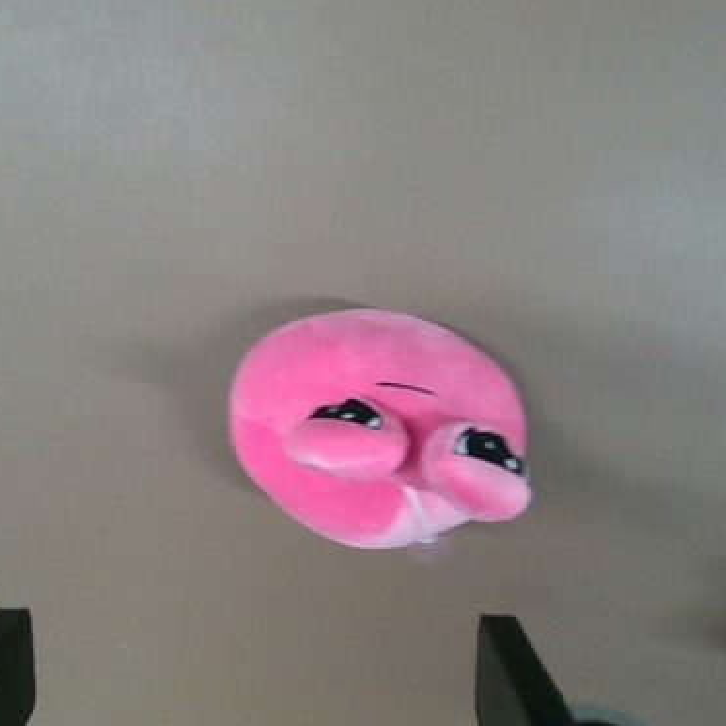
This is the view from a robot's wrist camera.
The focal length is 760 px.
In the real world, how wide is the pink toy near (372,421)? roughly 18.9 centimetres
what is distance of the pink toy near (372,421) to the camera roughly 38.8 centimetres
